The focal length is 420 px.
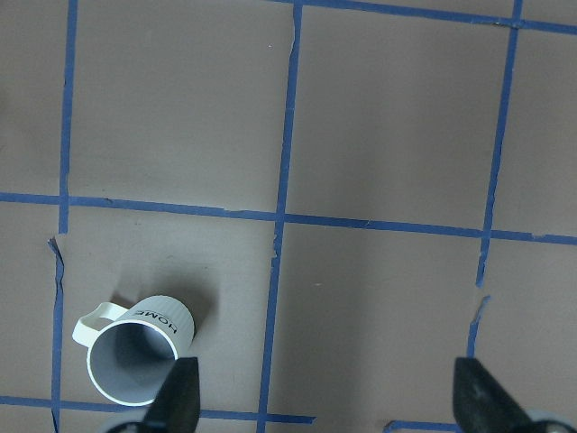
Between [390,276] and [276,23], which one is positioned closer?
[276,23]

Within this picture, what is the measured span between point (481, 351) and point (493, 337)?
21 mm

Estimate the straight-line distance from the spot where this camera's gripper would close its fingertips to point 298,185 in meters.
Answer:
0.328

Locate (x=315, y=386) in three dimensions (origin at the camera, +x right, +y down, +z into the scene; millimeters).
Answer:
(29, 200, 497)

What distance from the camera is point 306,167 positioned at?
18.63 inches

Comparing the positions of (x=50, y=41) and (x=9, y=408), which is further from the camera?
(x=9, y=408)

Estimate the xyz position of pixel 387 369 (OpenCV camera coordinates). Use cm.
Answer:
(11.5, 18.0, 49.8)

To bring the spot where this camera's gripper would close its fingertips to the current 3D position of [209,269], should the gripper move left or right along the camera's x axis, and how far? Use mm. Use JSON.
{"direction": "left", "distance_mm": 106}

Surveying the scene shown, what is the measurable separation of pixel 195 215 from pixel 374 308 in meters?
0.234

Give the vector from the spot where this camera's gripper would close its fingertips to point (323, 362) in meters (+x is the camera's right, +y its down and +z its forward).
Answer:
(0.026, 0.113, 0.334)

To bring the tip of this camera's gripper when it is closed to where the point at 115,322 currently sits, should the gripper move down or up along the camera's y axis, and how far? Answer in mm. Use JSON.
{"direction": "down", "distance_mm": 38}

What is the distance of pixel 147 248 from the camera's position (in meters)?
0.475

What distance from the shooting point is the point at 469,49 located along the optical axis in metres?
0.467

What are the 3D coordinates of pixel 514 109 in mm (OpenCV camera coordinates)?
(254, -124, 475)

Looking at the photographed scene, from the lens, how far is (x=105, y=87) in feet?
1.499

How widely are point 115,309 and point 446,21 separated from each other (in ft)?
1.616

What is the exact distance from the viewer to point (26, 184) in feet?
1.521

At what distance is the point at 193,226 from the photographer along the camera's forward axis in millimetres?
475

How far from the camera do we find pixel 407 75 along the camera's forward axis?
467 millimetres

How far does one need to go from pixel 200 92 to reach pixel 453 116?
0.937 feet

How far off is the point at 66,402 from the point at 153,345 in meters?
0.125

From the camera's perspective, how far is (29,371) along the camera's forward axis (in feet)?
1.586

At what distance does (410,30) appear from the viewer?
0.463 metres

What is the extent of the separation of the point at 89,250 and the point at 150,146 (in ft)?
0.447
